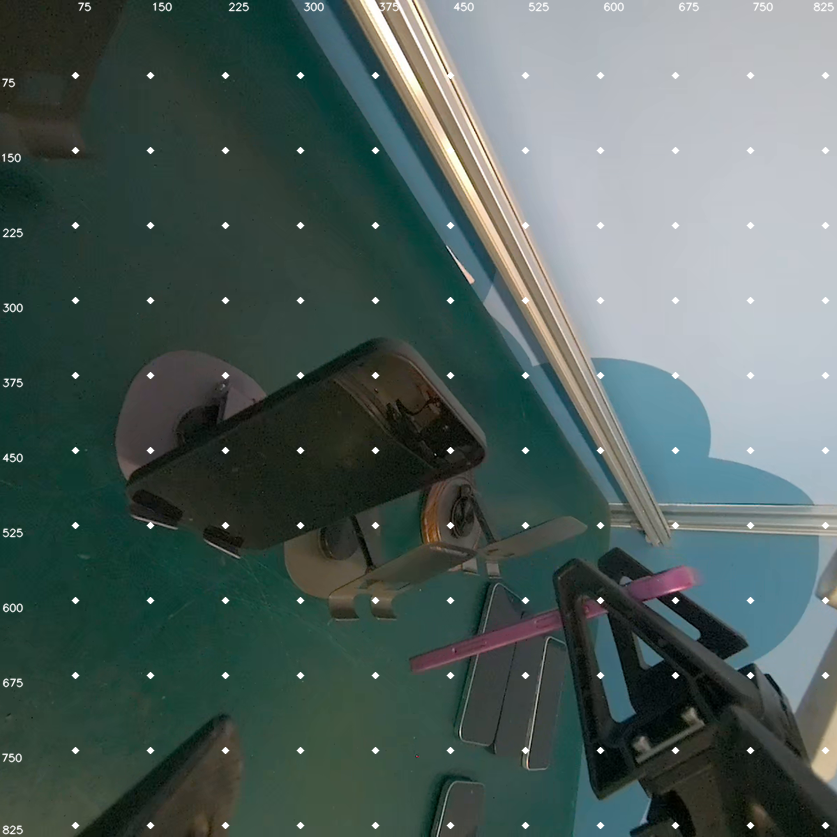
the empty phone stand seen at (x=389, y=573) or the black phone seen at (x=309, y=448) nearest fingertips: black phone
